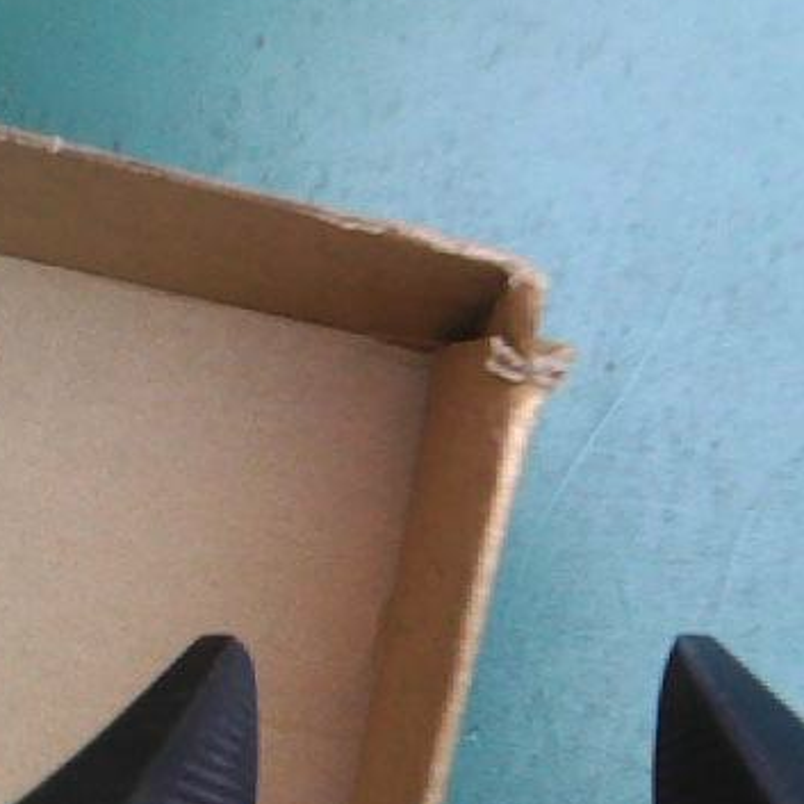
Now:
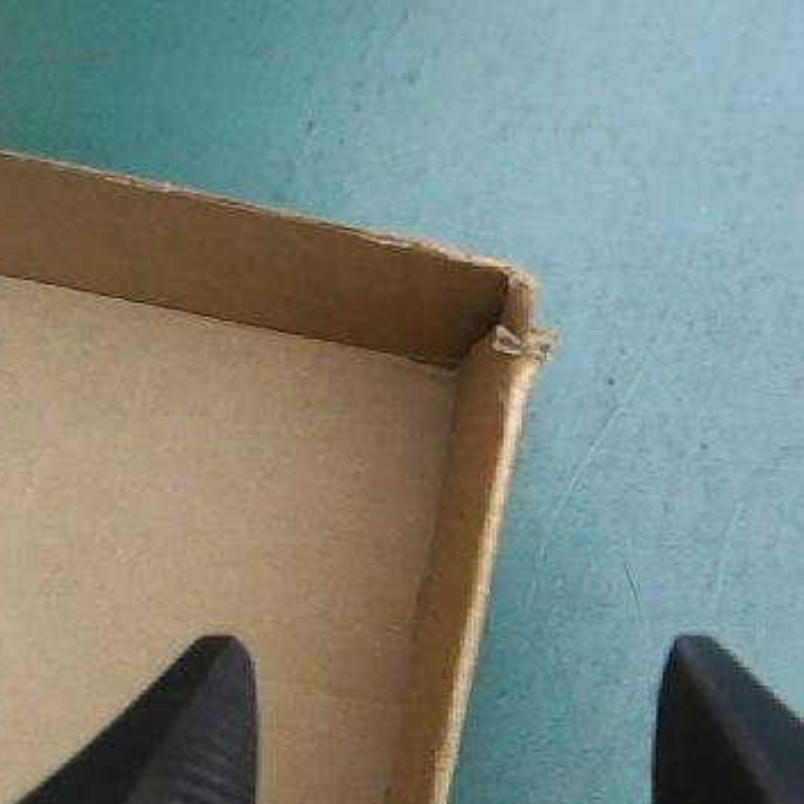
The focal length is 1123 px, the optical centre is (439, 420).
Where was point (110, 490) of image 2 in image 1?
[15, 492]
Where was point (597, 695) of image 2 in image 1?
[583, 727]
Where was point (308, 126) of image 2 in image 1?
[251, 45]
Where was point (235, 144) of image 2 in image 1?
[160, 66]
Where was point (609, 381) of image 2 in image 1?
[608, 367]
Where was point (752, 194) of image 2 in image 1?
[786, 144]
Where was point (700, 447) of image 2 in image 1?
[710, 446]
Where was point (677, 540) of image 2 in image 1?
[680, 553]
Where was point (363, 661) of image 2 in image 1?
[316, 691]
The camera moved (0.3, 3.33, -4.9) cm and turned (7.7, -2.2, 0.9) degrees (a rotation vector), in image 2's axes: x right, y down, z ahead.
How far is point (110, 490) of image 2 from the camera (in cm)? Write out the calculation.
In image 1: (15, 492)
Lens distortion: small
Corrected for the turn = (15, 492) rotated by (-7.7, 2.2, -0.9) degrees = (59, 650)
Disparity in y = 650 - 490 = 160 px
Pixels from centre = 650 - 420 = 230 px
Depth = (focal length · move down - pixels from centre · move ahead) / disparity = (1123 · 3.33 - 230 · (-4.9)) / 160 = (3739.59 - (-1127)) / 160 = 4866.59 / 160 = 30.4 cm
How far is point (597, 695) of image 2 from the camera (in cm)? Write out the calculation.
In image 1: (583, 727)
Lens distortion: small
Corrected for the turn = (583, 727) rotated by (-7.7, 2.2, -0.9) degrees = (641, 896)
Disparity in y = 896 - 695 = 201 px
Pixels from centre = 896 - 420 = 476 px
Depth = (focal length · move down - pixels from centre · move ahead) / disparity = (1123 · 3.33 - 476 · (-4.9)) / 201 = (3739.59 - (-2332.4)) / 201 = 6071.99 / 201 = 30.2 cm
